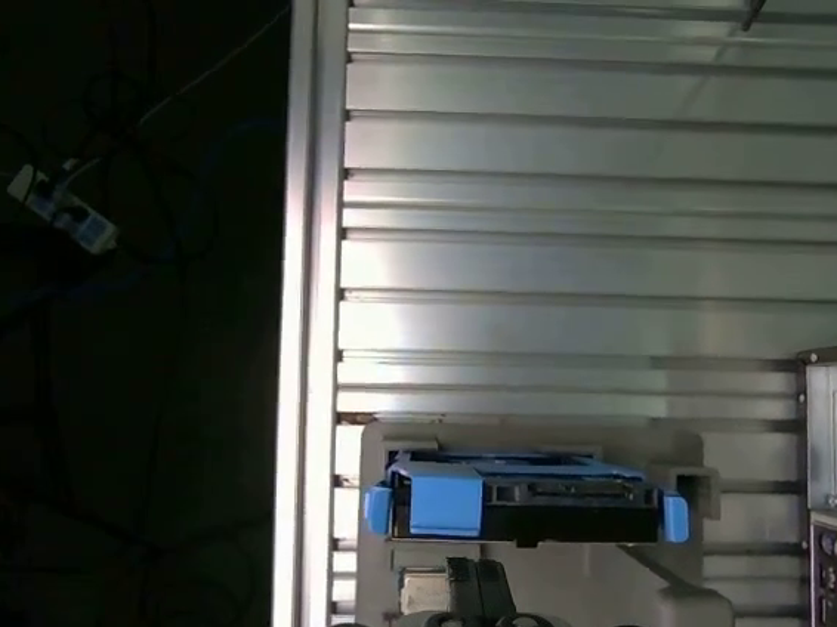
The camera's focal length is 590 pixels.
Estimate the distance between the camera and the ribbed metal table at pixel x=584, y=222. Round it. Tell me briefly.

Looks like 15 inches.

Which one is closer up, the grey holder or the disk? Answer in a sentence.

The disk is in front.

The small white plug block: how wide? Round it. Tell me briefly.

roughly 3 inches

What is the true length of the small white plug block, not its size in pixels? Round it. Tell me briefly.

Approximately 10 inches.

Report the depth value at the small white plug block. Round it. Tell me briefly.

Looks like 46 inches.

